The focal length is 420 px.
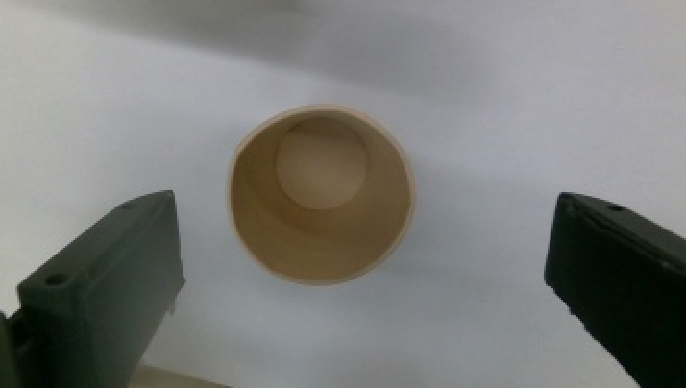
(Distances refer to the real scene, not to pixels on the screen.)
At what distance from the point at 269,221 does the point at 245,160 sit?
0.039m

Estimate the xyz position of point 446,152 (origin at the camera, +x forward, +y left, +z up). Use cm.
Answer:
(24.4, -6.0, 2.4)

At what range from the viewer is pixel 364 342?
27.1 cm

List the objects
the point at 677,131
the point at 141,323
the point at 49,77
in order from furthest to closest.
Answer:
the point at 677,131 > the point at 49,77 > the point at 141,323

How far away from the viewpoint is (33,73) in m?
0.222

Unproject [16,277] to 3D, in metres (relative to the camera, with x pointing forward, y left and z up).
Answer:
(0.250, 0.203, -0.052)

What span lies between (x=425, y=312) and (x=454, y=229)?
0.185 ft

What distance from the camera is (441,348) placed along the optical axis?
27.4 centimetres

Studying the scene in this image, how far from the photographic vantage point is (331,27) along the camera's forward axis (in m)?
0.225

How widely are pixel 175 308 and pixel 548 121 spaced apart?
25.0 cm

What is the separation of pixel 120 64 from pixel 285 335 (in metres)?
0.189

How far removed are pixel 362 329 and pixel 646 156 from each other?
198mm

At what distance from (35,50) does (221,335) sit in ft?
0.652

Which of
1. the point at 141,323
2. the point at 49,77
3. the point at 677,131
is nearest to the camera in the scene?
the point at 141,323

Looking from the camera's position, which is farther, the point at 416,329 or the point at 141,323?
the point at 416,329

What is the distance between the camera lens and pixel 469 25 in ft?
0.748

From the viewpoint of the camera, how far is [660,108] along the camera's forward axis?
0.243 m

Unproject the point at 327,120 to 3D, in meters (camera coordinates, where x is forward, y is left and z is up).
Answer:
(0.233, 0.009, 0.042)

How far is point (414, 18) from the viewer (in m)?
0.226

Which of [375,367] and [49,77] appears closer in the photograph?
[49,77]

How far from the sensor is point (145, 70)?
0.225 m

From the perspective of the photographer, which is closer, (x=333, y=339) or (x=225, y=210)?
(x=225, y=210)

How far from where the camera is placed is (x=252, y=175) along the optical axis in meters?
0.198
